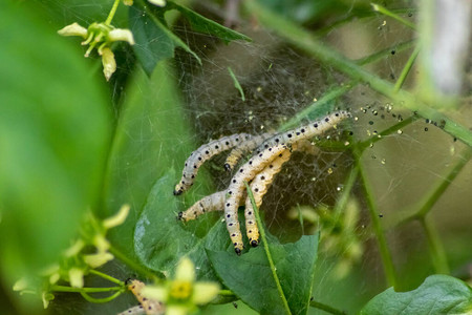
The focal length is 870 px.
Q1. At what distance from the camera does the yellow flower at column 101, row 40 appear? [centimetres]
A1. 11.7 cm

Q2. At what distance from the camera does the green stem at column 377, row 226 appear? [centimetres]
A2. 15.0 cm

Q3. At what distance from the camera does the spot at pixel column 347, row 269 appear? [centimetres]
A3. 15.6 cm

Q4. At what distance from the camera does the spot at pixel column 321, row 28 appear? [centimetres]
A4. 15.4 cm

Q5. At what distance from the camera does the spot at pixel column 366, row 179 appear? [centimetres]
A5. 14.9 cm

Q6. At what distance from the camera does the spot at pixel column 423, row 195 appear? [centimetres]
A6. 16.1 cm

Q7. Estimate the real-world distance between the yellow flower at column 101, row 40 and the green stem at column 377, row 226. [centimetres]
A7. 6.0 cm

